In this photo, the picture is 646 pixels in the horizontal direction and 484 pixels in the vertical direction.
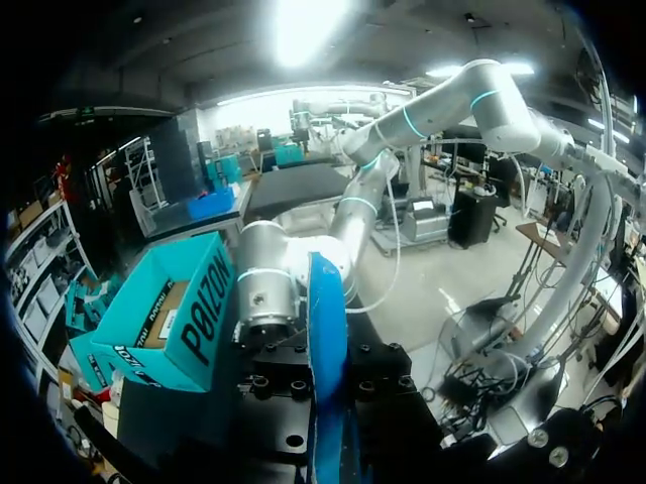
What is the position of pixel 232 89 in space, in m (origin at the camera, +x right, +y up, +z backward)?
(-2.220, 3.612, -3.429)

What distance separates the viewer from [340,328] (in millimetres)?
88

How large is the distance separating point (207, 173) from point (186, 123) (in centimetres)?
48.7

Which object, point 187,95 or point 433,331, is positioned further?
point 187,95

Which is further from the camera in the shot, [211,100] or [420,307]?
[211,100]

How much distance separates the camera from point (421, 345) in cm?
108.7

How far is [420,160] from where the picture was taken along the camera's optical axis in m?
1.792

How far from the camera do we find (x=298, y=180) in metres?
1.544

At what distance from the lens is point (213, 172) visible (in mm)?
1491

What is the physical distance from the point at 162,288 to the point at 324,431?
0.656 m

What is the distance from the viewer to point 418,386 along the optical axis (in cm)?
81.8

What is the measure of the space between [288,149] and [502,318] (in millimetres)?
2604

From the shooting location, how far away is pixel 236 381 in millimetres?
332

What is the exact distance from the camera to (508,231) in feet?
6.815

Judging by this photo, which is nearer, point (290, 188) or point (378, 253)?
point (290, 188)

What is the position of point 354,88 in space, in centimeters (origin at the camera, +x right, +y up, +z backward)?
(59.0, 396.4, -414.7)

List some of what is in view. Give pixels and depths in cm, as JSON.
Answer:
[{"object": "insole", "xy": [326, 334], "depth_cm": 8.5}, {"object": "shoebox", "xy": [167, 313], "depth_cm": 43.0}]

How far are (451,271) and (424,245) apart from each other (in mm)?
433
